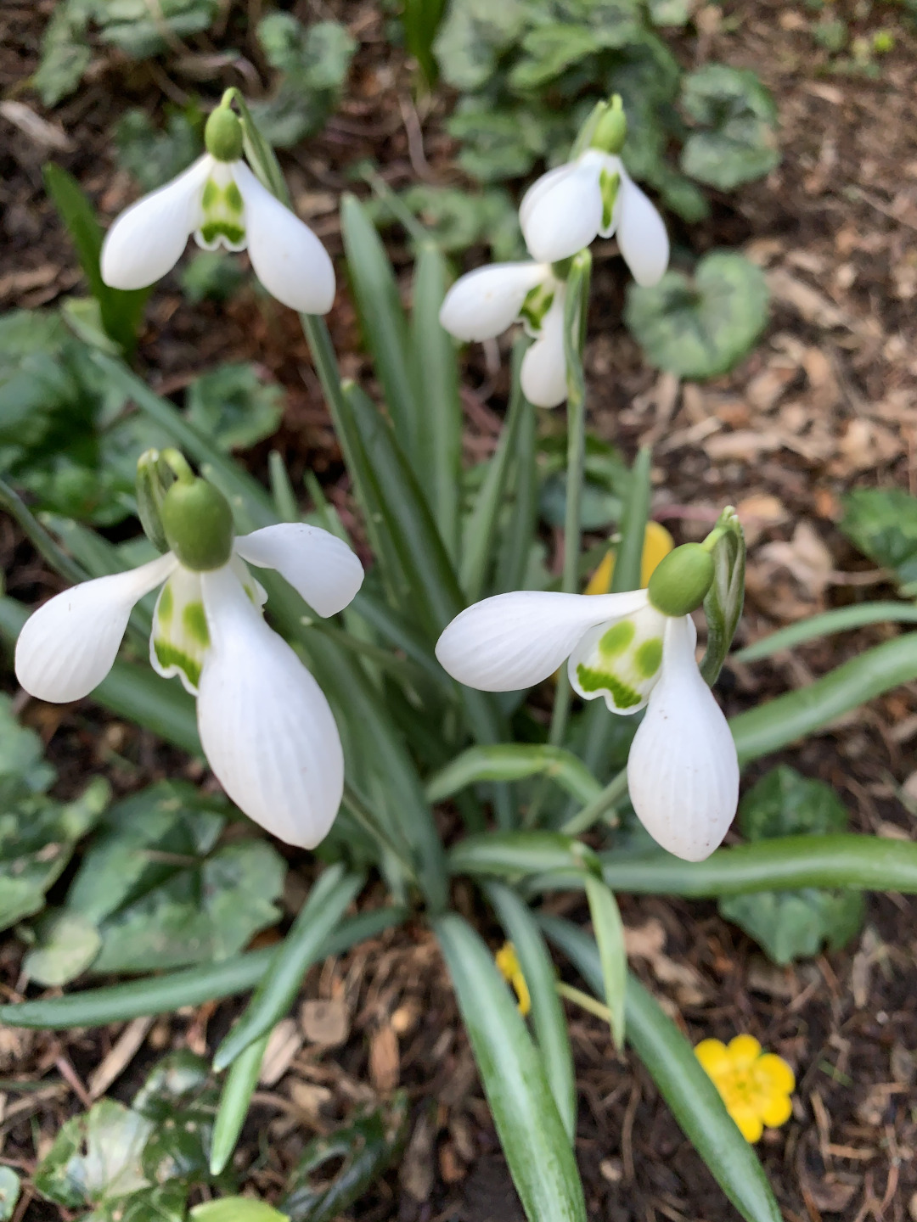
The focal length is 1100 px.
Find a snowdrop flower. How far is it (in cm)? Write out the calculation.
Position in the image: (218, 652)
Endpoints: (137, 571), (342, 787)
Size in the image = √((342 - 137)² + (787 - 571)²) = 298 px
Actual size ≈ 3.3 cm
Depth = focal length · actual size / size in the image = 1100 · 3.3 / 298 = 12.2 cm
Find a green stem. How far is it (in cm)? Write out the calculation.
Position in the image: (574, 461)
Endpoints: (530, 813), (583, 250)
Size in the image = √((583 - 530)² + (813 - 250)²) = 565 px
Actual size ≈ 8.7 cm
Depth = focal length · actual size / size in the image = 1100 · 8.7 / 565 = 16.9 cm
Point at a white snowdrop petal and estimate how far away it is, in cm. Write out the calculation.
Position in the image: (266, 721)
Endpoints: (211, 572), (310, 846)
Size in the image = √((310 - 211)² + (846 - 572)²) = 291 px
Actual size ≈ 3.2 cm
Depth = focal length · actual size / size in the image = 1100 · 3.2 / 291 = 12.1 cm
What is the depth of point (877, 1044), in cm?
23.1
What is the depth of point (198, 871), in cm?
22.3
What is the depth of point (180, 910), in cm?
21.6
